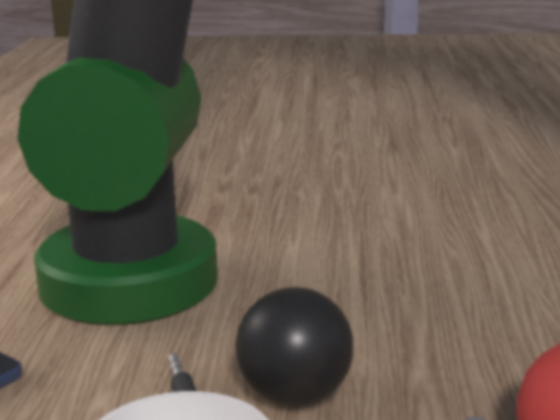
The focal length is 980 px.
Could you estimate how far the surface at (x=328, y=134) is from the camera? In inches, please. 41.5
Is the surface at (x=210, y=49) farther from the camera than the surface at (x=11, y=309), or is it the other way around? surface at (x=210, y=49)
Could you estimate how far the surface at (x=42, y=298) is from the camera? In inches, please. 26.5
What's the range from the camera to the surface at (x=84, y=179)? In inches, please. 24.6
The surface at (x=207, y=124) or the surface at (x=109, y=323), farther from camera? surface at (x=207, y=124)
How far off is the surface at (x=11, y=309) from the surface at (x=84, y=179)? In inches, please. 4.7
